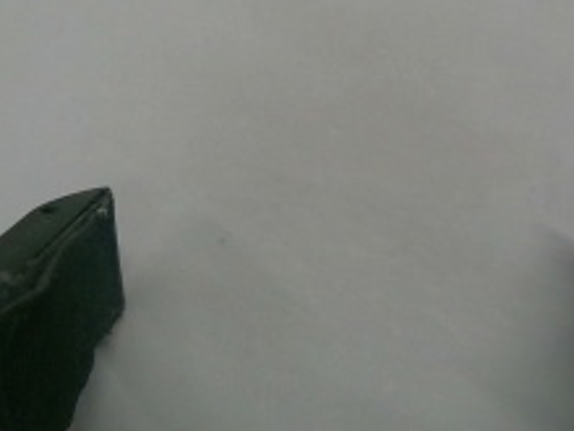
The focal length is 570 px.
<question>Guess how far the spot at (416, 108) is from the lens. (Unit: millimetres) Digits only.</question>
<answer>119</answer>
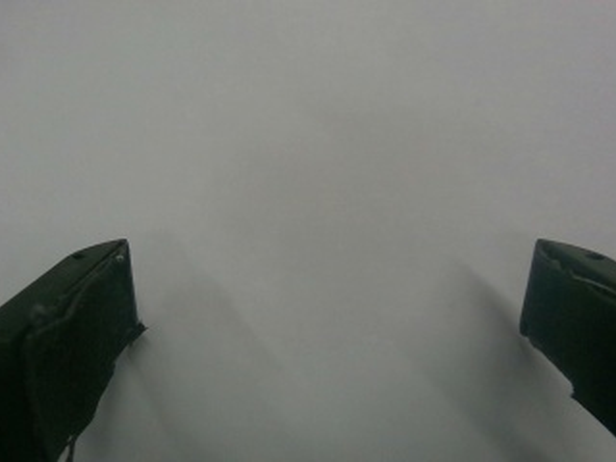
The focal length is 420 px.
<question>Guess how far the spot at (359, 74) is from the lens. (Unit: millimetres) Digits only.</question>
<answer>143</answer>
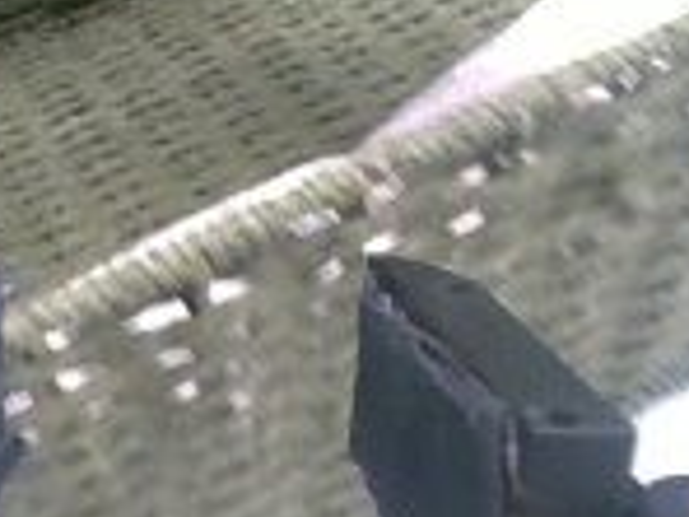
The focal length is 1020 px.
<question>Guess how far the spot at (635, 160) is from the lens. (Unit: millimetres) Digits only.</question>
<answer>193</answer>
